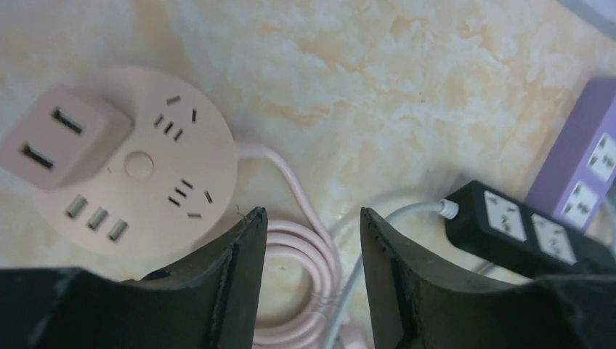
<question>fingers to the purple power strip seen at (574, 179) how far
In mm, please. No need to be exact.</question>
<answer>264 mm.</answer>
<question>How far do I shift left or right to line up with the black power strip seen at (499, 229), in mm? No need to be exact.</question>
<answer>137 mm right.</answer>
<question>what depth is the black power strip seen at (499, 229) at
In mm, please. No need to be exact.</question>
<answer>229 mm.</answer>
